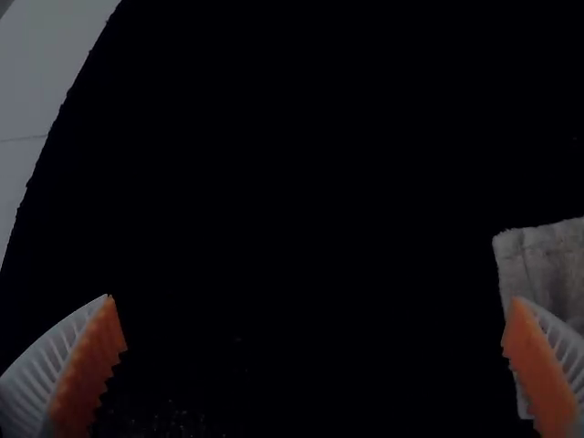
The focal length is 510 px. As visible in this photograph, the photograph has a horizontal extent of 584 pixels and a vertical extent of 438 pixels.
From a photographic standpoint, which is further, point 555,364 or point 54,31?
point 54,31

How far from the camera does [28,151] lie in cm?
29.9

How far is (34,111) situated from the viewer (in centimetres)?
31.7

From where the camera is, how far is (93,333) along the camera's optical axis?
0.342 ft

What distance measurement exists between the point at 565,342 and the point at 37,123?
353 millimetres

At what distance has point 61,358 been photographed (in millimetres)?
93

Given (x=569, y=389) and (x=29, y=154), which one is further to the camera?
(x=29, y=154)

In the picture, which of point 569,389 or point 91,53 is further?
point 91,53

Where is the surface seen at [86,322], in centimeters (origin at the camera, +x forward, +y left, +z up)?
(10.5, 5.5, -2.2)

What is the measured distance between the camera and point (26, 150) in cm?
30.0

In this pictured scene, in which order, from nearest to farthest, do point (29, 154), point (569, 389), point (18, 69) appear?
point (569, 389)
point (29, 154)
point (18, 69)

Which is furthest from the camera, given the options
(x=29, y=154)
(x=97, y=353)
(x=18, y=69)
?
(x=18, y=69)

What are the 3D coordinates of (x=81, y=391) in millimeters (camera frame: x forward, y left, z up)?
(94, 52, -36)

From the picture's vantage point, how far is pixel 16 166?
0.294 meters

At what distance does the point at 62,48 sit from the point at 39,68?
2.6 centimetres

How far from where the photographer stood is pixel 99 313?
0.110 meters

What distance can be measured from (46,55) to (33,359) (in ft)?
1.177

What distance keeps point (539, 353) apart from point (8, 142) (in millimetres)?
363

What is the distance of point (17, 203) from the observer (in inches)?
11.04

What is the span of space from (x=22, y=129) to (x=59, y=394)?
0.303 metres

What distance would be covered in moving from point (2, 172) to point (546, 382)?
1.147 feet

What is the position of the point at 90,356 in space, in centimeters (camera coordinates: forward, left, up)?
(10.1, 5.2, -3.0)

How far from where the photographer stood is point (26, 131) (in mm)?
308
